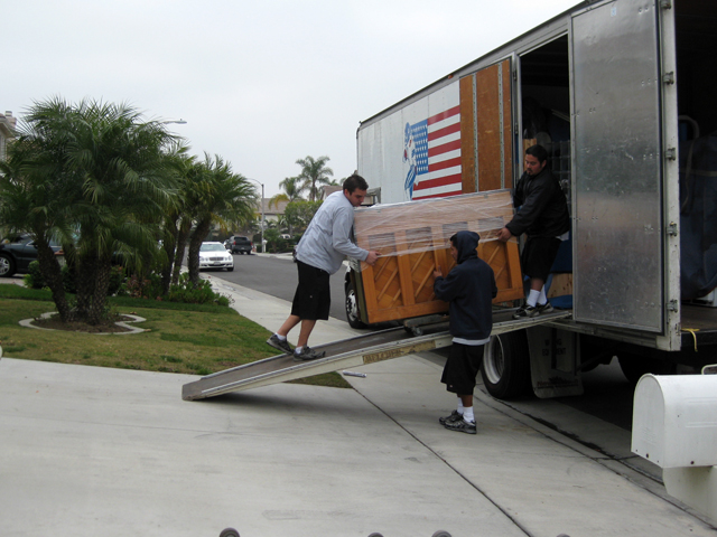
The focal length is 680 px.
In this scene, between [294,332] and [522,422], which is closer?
[522,422]

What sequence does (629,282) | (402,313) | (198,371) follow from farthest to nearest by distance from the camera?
(198,371)
(402,313)
(629,282)

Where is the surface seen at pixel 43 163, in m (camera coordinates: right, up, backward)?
(-4.33, 1.44, -9.31)

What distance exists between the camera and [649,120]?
15.8 ft

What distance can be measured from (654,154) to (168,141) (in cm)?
744

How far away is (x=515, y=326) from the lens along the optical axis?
5.99 m

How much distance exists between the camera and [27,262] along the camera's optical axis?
62.6ft

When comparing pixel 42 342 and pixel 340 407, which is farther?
pixel 42 342

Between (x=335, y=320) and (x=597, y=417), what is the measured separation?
766 centimetres

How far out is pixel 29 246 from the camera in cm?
1903

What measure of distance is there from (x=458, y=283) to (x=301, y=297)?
1.42m

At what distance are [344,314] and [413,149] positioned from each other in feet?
19.7

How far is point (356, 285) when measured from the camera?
605 centimetres

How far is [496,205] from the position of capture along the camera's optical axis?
6.38m

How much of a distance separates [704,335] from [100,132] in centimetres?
796

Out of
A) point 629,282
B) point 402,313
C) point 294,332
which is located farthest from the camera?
point 294,332

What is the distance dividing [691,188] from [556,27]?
2.08 m

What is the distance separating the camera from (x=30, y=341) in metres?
7.69

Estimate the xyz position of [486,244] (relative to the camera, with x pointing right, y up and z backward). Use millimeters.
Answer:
(1176, 221, -6219)

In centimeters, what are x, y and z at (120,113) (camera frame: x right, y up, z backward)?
(-344, 224, -979)

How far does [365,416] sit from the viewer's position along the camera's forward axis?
20.4 ft

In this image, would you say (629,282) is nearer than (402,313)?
Yes

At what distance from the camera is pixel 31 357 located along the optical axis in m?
6.86
